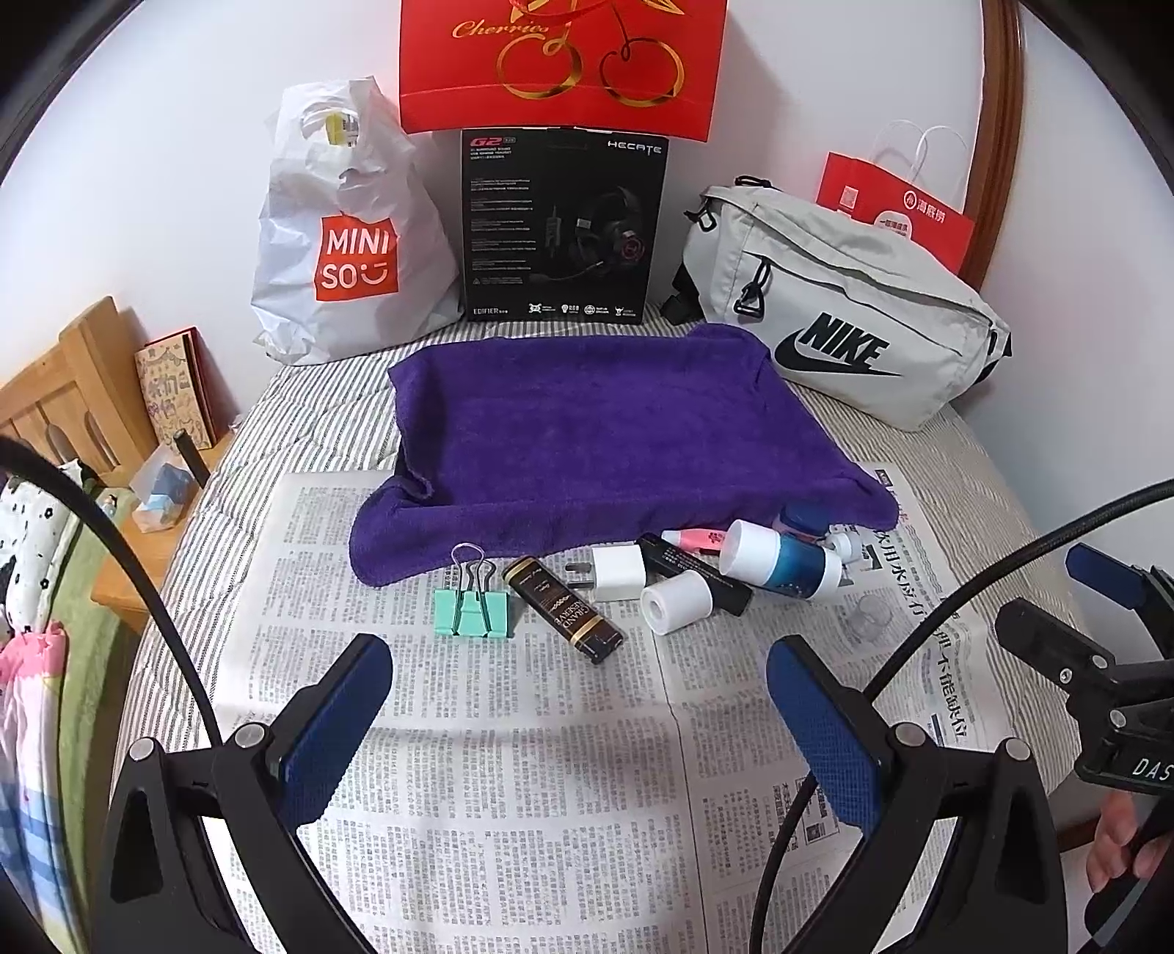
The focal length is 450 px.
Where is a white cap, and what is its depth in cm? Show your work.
Position in the image: (748, 558)
Endpoints: (741, 581), (758, 525)
Apparent size = sqrt((758 - 741)^2 + (581 - 525)^2) = 59 px
Real size ≈ 3.4 cm
Distance = focal length * real size / apparent size = 450 * 3.4 / 59 = 25.9 cm
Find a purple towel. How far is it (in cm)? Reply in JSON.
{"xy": [536, 445], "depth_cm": 34.4}
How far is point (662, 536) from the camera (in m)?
0.290
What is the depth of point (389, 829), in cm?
16.1
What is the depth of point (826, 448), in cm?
32.5
